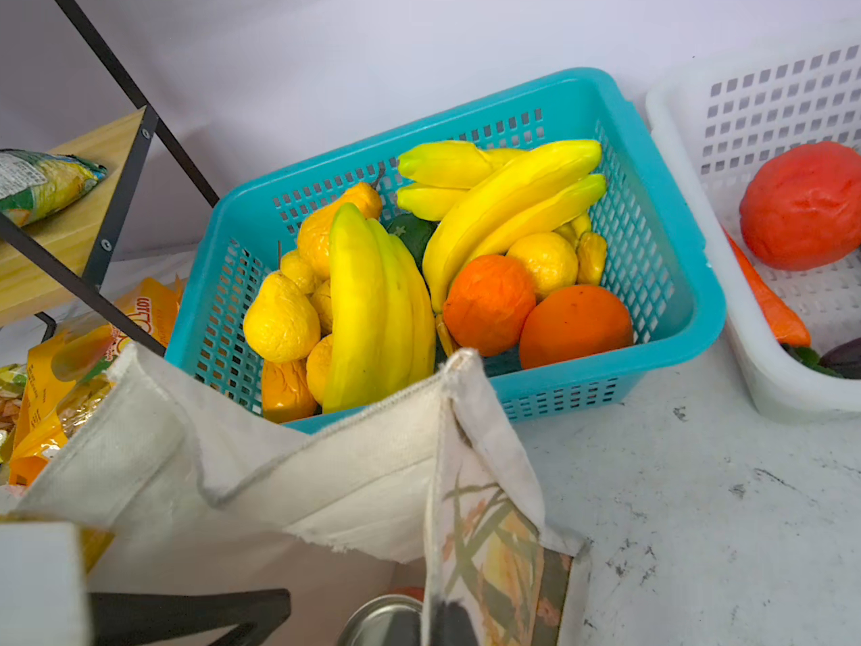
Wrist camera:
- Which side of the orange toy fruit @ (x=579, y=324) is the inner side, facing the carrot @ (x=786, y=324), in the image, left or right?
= right
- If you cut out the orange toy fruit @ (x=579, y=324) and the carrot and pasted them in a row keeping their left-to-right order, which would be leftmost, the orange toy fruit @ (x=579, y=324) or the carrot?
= the orange toy fruit
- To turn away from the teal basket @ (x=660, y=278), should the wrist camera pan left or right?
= left
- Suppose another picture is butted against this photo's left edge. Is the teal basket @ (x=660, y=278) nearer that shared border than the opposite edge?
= no
